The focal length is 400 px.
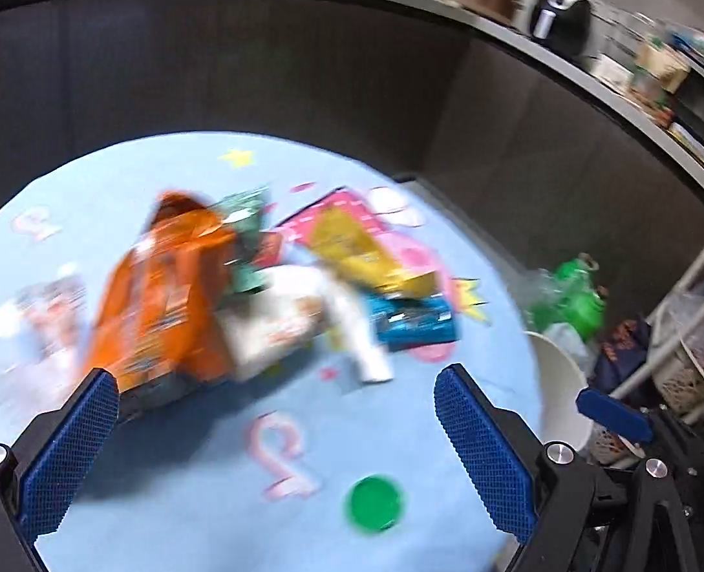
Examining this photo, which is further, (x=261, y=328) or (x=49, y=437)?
(x=261, y=328)

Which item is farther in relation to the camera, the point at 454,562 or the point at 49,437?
the point at 454,562

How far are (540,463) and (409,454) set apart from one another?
0.208 m

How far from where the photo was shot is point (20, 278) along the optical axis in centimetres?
24.1

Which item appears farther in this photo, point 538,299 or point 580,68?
point 580,68

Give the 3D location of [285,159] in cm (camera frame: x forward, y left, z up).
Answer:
(47.1, 8.0, 15.7)

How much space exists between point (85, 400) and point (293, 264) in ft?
0.915

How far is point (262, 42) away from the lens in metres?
0.788

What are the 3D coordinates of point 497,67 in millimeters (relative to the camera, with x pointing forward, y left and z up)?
(1242, -574, 783)

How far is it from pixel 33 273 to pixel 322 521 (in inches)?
11.53

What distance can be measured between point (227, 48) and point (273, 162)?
50.7 cm

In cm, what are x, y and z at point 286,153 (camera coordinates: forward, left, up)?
(48.2, 8.1, 16.9)

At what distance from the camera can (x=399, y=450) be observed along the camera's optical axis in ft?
0.865

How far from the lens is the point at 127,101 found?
670 millimetres

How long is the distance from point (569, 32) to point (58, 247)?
1.729 m

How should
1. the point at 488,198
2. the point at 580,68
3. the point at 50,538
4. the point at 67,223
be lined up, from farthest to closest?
the point at 488,198
the point at 580,68
the point at 67,223
the point at 50,538

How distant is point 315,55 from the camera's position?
917mm

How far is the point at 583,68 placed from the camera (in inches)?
49.41

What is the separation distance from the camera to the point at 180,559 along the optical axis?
16.8 cm

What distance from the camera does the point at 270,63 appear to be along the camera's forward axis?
848mm

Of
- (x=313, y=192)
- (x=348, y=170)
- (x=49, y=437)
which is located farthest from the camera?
(x=348, y=170)

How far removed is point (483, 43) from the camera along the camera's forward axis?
1.239m

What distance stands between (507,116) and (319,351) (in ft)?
4.425
